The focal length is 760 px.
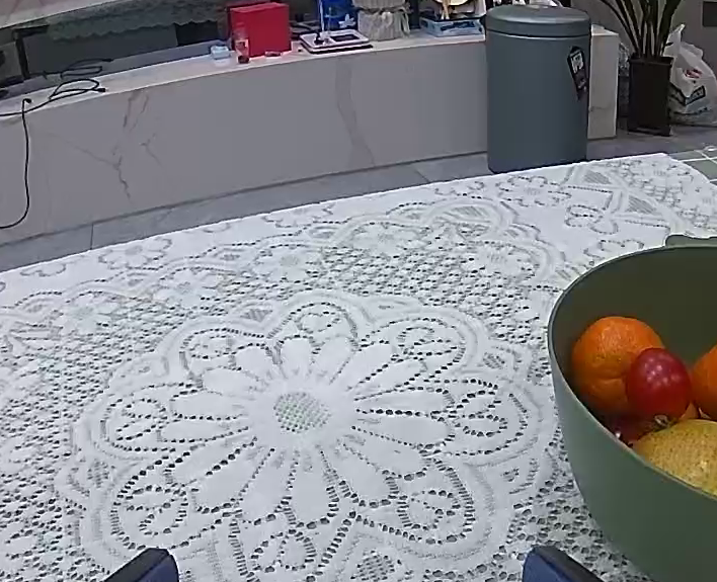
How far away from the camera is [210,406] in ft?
1.348

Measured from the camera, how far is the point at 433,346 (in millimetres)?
446

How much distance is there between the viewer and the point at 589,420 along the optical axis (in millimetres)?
251

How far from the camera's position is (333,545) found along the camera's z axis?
316 millimetres

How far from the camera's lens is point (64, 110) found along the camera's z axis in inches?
63.79

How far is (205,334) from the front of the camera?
1.568ft

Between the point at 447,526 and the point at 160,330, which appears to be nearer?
the point at 447,526

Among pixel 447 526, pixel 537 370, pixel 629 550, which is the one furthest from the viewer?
pixel 537 370

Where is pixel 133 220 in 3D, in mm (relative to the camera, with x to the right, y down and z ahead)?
(-536, -177, 1753)

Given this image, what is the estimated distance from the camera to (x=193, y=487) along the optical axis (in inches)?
13.96

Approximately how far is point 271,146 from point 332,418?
149.0 cm

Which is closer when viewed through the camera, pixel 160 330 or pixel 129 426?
pixel 129 426

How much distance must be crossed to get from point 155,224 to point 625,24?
1435mm

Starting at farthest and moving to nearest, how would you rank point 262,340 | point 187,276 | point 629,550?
point 187,276 → point 262,340 → point 629,550

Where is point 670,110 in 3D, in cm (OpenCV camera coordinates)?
(94.2, -56.6, 212.0)

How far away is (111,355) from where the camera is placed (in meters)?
0.467

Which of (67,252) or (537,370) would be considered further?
(67,252)

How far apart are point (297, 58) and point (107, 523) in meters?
1.589

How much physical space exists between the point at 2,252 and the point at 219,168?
56.2 cm

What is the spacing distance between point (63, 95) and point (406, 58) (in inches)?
32.76

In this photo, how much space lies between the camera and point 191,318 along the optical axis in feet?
1.631

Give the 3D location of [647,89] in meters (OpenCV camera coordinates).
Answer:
(0.837, -0.605, 2.045)

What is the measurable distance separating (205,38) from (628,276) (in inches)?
71.17
